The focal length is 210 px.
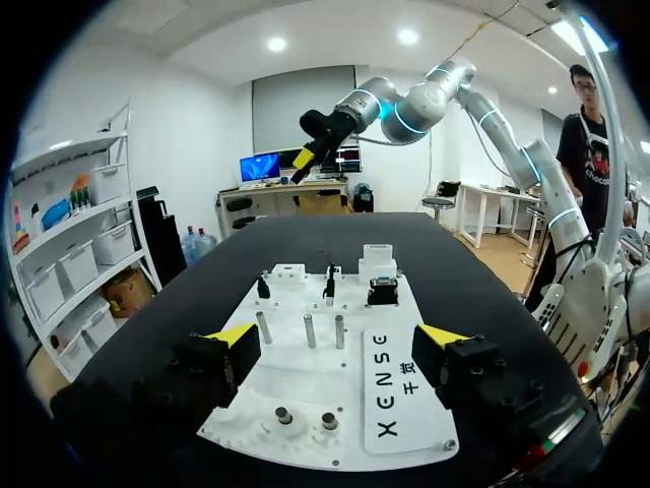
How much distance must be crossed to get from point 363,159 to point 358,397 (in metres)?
3.013

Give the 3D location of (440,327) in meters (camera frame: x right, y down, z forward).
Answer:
(0.129, 0.097, 0.226)

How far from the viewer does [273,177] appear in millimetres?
2842

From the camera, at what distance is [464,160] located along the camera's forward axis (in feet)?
7.664

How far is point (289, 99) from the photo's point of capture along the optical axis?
2.607m

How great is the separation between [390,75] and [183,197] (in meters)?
3.146

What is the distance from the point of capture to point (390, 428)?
11.6 centimetres

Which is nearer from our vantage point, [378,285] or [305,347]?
[305,347]

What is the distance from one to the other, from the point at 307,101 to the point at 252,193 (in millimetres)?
1622

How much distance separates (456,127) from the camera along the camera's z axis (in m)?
2.235

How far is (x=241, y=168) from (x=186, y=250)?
65.10 inches

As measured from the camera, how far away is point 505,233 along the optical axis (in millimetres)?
2805

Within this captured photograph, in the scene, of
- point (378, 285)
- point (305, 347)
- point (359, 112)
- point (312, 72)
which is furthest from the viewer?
point (312, 72)

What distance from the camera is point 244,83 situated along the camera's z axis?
2.475 m

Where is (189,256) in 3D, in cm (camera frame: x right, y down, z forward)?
(-137.6, 7.8, 168.8)

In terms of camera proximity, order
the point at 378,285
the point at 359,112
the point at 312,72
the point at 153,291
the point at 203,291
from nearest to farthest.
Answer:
the point at 378,285 < the point at 203,291 < the point at 359,112 < the point at 153,291 < the point at 312,72

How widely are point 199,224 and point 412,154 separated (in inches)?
115.59

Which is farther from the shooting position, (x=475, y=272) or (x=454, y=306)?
(x=475, y=272)

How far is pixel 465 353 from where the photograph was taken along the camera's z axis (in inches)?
2.42

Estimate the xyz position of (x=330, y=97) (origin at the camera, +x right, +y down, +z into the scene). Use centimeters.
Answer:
(-6.3, -219.3, 254.5)

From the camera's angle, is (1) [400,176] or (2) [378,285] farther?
(1) [400,176]

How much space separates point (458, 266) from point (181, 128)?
270.5cm

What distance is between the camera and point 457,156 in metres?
2.380
